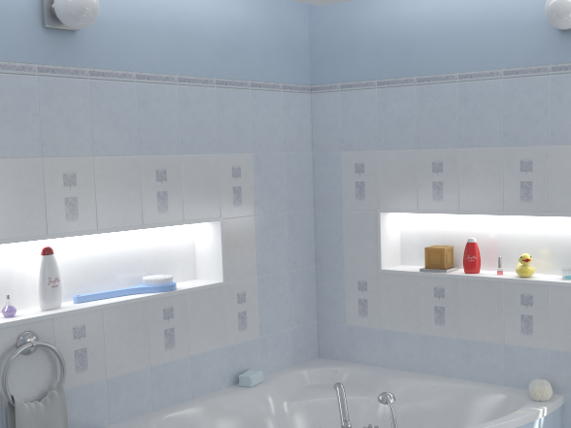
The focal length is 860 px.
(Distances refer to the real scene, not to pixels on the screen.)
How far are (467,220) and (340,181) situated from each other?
77 cm

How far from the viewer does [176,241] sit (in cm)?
451

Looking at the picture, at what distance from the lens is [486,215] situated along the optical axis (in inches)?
178

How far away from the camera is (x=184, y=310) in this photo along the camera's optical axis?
169 inches

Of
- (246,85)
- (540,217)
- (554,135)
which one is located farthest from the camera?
(246,85)

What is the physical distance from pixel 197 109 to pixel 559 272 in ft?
6.54

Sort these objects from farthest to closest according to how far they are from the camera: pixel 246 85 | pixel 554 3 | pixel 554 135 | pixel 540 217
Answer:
pixel 246 85 > pixel 540 217 > pixel 554 135 > pixel 554 3

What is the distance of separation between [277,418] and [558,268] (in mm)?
1636

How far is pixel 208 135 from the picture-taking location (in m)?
4.40

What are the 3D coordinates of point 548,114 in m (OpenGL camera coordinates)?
(1.25, 0.48, -4.05)

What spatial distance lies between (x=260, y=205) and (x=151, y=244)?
65 centimetres

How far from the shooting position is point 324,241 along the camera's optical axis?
501 cm

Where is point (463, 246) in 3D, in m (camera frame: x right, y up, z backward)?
(0.97, -0.17, -4.62)

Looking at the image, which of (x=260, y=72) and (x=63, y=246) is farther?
(x=260, y=72)

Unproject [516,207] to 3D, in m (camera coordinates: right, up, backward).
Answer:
(1.14, 0.04, -4.19)

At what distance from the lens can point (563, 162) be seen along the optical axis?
158 inches

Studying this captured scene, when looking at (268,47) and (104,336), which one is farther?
(268,47)

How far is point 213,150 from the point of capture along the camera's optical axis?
4.43m

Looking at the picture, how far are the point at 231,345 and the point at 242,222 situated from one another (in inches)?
25.5

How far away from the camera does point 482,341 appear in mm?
4370

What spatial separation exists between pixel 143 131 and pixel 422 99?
1.45m

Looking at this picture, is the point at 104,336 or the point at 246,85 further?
the point at 246,85

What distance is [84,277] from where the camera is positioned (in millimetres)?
4089
